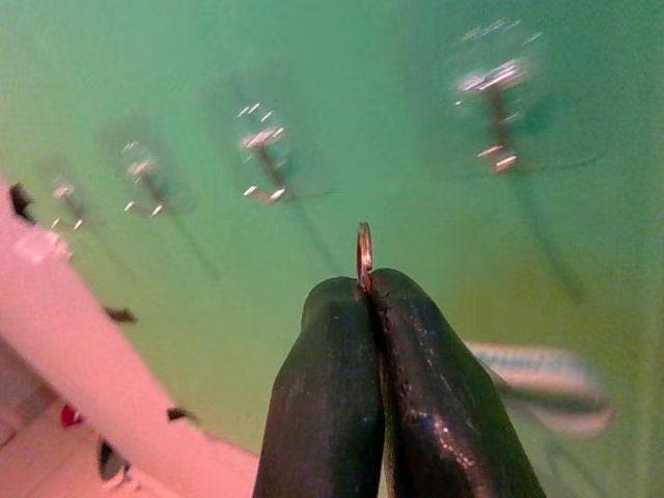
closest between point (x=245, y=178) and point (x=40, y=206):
point (x=245, y=178)
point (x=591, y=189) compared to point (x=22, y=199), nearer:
point (x=591, y=189)
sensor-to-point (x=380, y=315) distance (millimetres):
76
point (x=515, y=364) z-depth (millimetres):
176
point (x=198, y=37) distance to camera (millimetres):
156
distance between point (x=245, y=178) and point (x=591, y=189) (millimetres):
133
